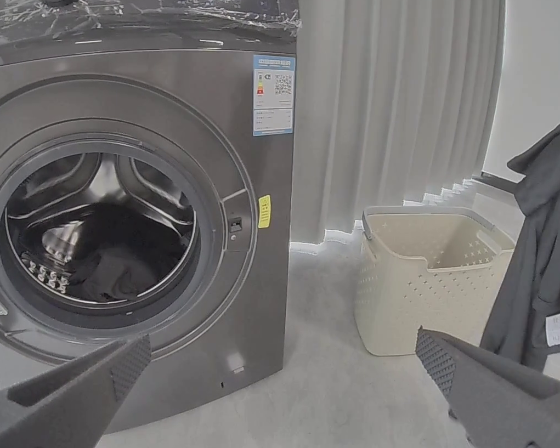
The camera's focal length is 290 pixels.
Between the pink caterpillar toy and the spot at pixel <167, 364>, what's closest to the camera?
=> no pink caterpillar toy in view
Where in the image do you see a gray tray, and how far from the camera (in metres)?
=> not in the image
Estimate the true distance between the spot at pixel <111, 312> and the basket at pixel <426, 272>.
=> approximately 0.620m
